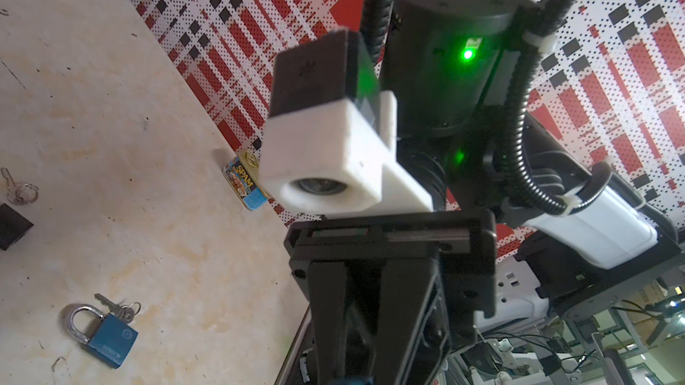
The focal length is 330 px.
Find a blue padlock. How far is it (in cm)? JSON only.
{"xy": [109, 343], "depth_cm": 30.8}
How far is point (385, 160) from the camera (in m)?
0.11
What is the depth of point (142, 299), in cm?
37.1
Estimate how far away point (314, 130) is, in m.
0.10
